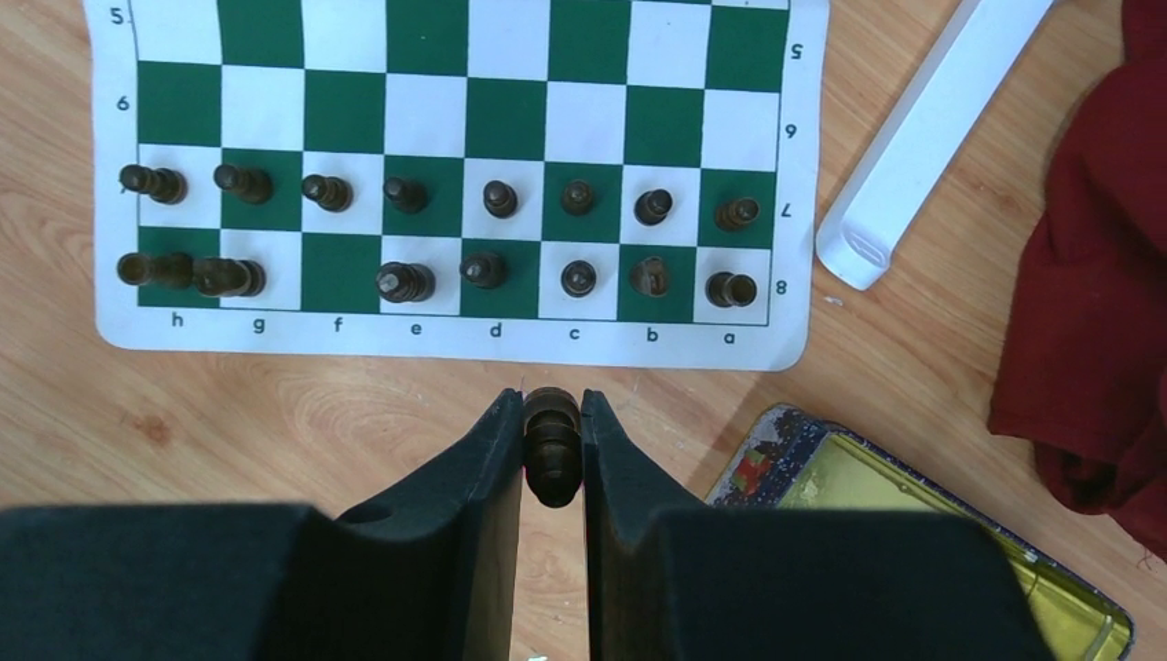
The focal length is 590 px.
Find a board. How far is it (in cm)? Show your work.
Location: (633, 95)
Edge pixels: (94, 185), (815, 185)
Size in the image = 815 - 94 = 721 px
Physical size ≈ 33.5 cm
Depth = focal length · physical size / size in the image = 590 · 33.5 / 721 = 27.4 cm
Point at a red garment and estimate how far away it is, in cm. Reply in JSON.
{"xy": [1079, 398], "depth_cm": 26.0}
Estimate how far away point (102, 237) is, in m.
0.269
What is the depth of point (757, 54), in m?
0.277
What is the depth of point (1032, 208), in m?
0.292
